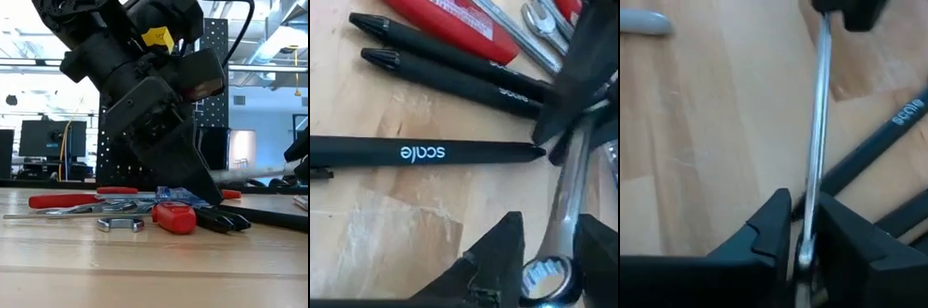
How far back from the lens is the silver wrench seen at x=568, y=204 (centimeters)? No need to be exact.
12 centimetres
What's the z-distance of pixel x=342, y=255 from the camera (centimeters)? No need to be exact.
12 centimetres
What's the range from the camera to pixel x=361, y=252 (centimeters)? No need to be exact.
12 centimetres
